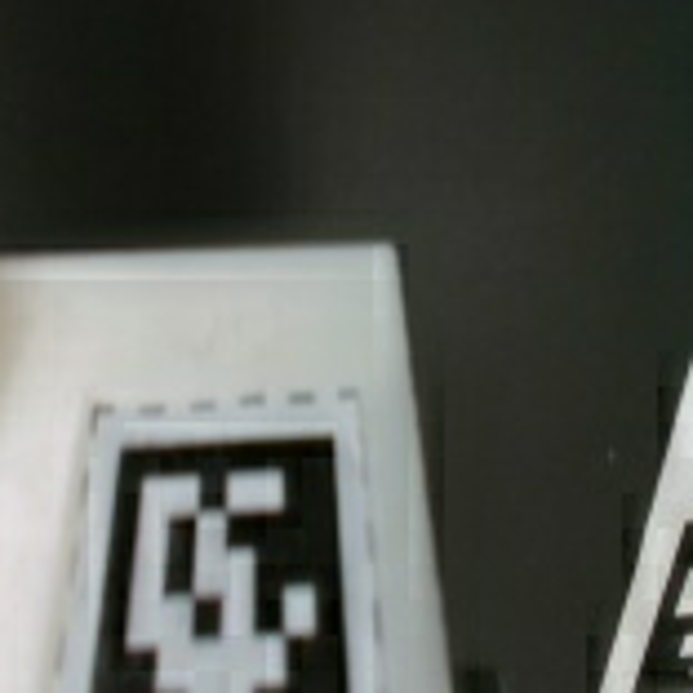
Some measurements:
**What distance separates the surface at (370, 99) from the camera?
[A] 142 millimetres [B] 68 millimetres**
A

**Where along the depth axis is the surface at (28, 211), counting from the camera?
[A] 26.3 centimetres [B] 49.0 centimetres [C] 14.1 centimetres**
C

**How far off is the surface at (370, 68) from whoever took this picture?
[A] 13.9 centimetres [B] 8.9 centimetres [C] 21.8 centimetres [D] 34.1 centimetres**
A

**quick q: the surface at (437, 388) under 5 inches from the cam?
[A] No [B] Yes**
A

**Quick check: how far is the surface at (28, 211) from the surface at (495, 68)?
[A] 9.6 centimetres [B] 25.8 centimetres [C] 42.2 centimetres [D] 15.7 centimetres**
A

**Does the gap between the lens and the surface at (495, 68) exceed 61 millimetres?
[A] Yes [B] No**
A

